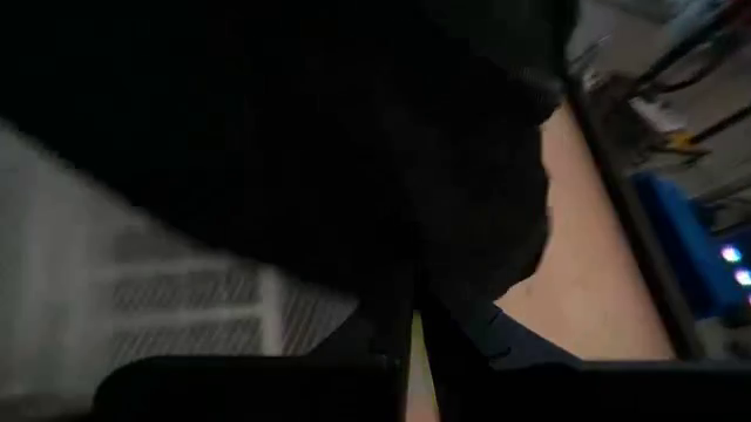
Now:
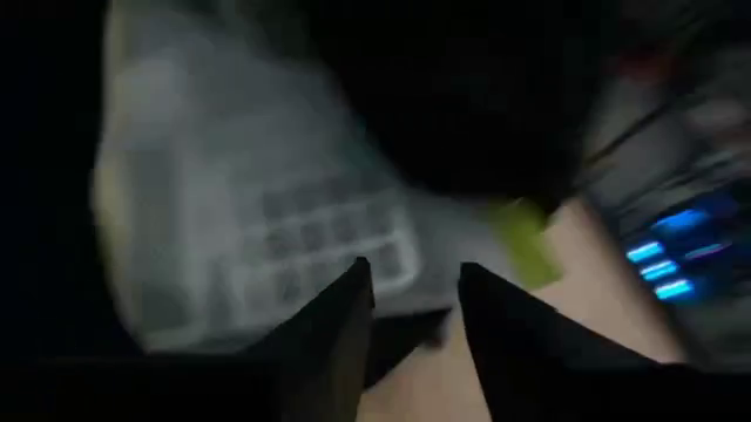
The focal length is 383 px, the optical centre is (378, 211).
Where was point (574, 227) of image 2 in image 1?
[601, 252]
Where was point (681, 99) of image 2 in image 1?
out of view
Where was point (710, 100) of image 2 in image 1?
out of view
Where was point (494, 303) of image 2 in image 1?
on the gripper
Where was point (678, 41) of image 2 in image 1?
out of view
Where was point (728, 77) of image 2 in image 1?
out of view
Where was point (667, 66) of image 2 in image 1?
out of view
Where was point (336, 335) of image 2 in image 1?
on the gripper
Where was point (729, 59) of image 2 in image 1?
out of view
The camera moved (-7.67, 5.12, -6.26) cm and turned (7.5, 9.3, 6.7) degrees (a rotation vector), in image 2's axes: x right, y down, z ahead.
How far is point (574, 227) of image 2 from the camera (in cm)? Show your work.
Same point in image 1: (601, 252)
Lens distortion: small
Corrected for the turn = (601, 252) rotated by (-7.5, -9.3, -6.7) degrees = (533, 277)
Parallax in y = 277 - 227 = 50 px
Pixels from centre = 277 - 211 = 66 px
Depth = (focal length × move down - pixels from centre × move ahead) / parallax = (383 × 5.12 - 66 × (-6.26)) / 50 = (1960.96 - (-413.16)) / 50 = 2374.12 / 50 = 47.5 cm
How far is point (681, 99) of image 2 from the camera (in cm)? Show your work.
Same point in image 1: out of view, so can't triangulate
Estimated depth ≈ 204.7 cm
